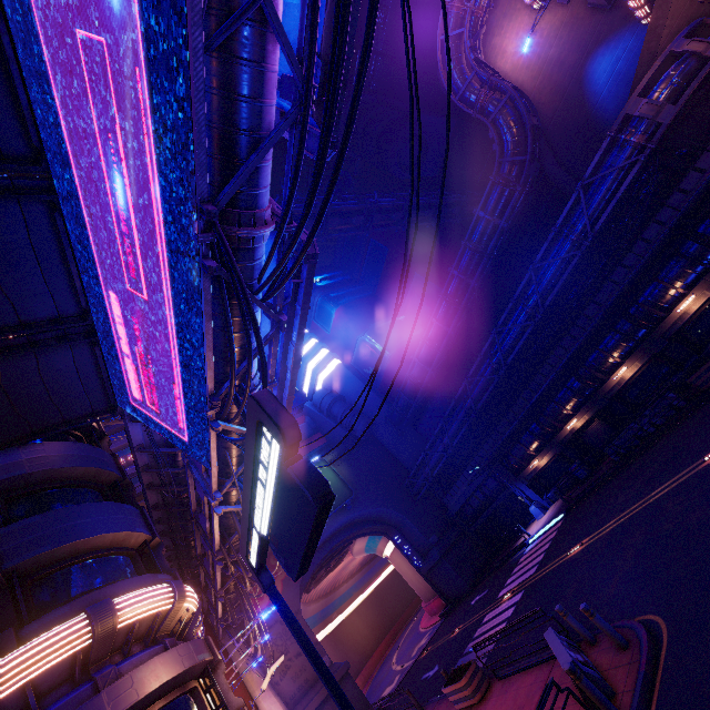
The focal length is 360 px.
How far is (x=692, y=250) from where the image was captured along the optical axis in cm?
1838

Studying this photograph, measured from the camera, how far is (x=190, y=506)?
16766mm

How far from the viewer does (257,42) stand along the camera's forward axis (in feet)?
18.4

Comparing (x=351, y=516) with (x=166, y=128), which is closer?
(x=166, y=128)

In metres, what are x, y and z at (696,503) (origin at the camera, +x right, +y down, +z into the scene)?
(10.41, 4.52, 10.84)

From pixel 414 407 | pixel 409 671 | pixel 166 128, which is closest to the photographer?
pixel 166 128

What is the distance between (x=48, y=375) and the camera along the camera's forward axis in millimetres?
11172

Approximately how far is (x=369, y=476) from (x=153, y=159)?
3740cm

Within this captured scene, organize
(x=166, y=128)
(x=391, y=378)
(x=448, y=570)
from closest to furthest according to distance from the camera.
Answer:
1. (x=166, y=128)
2. (x=448, y=570)
3. (x=391, y=378)

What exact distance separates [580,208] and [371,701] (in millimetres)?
46516

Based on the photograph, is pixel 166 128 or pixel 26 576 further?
pixel 26 576

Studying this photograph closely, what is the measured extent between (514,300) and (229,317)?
21359mm

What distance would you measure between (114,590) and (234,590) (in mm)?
13085

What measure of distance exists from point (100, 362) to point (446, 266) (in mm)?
37177

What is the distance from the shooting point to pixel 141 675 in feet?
29.6

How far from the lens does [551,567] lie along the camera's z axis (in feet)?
59.0

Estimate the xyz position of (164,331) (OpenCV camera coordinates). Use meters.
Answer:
(-4.70, -0.59, 8.77)

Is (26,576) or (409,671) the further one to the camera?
(409,671)

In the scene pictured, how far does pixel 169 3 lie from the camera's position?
4773mm

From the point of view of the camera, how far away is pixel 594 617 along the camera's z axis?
8633 mm

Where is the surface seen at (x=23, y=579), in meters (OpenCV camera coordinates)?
(-9.21, 6.25, 9.88)

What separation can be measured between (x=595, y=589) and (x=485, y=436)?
62.9 feet

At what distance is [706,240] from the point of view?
1791 centimetres
